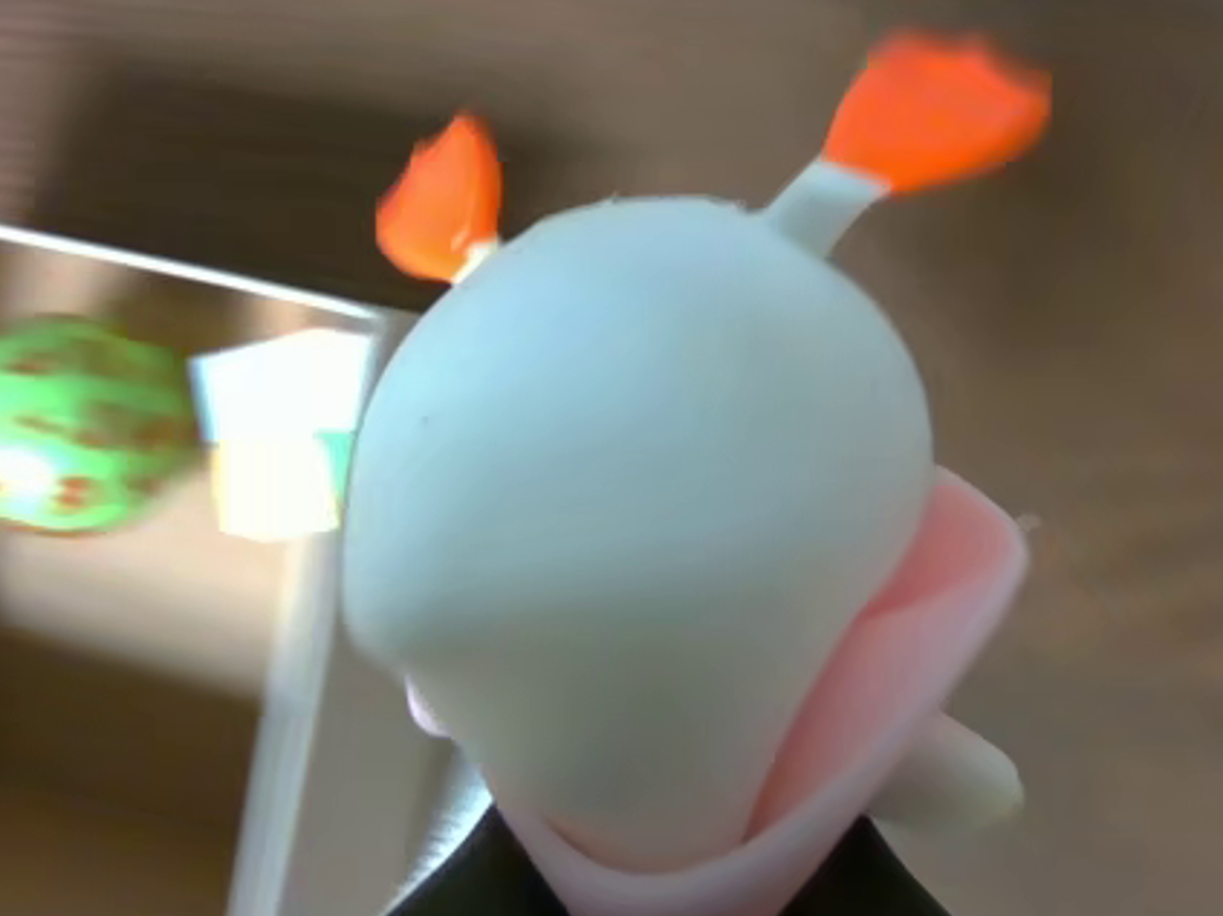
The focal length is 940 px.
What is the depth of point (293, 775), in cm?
19.8
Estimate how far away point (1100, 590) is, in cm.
27.2
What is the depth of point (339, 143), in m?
0.303
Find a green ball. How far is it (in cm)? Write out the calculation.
Location: (56, 437)
Edge pixels: (17, 523), (96, 325)
Apparent span = sqrt((96 - 17)**2 + (523 - 325)**2) = 213 px
Actual span ~ 5.8 cm
Distance = focal length * actual span / apparent span = 940 * 5.8 / 213 = 25.6 cm
